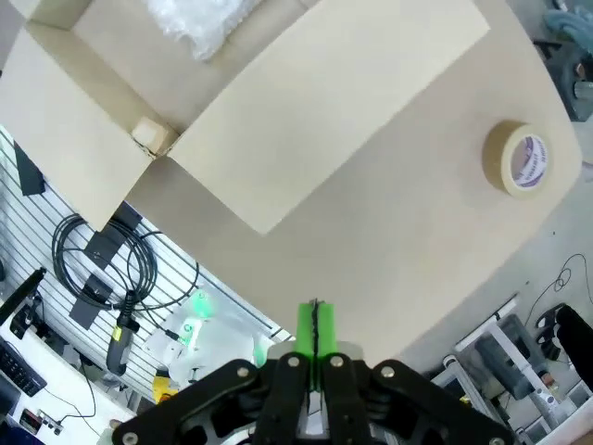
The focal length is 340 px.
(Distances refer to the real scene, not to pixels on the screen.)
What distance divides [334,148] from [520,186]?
28.2 centimetres

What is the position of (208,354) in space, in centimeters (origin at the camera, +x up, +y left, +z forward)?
(-22.5, 14.4, 57.6)

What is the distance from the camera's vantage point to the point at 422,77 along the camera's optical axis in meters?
0.277

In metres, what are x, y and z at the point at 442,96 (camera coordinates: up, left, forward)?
(0.171, -0.198, 0.374)

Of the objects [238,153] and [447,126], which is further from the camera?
[447,126]

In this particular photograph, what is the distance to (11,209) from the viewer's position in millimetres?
550

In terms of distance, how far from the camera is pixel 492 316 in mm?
1635

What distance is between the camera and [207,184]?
31.1cm

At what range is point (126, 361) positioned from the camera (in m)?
0.658

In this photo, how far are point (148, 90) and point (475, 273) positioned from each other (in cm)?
54.3

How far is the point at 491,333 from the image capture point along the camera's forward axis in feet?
5.284

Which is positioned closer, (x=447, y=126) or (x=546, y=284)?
(x=447, y=126)

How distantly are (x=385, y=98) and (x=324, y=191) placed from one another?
160 mm

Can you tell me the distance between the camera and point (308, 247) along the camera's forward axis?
17.85 inches

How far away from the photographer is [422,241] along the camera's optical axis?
455 millimetres

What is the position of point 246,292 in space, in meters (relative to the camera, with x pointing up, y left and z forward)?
(-0.088, 0.059, 0.476)

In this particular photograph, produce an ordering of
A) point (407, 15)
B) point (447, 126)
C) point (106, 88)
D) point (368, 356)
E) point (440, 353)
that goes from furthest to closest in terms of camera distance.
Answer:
point (440, 353) > point (368, 356) > point (447, 126) > point (106, 88) > point (407, 15)

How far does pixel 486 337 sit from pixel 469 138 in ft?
5.629

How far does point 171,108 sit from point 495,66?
0.428 metres

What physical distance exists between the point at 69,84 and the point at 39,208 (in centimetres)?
42.1

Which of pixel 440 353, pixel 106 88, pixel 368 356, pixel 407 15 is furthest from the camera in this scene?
pixel 440 353

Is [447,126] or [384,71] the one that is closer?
[384,71]

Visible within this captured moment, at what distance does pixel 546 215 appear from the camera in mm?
443
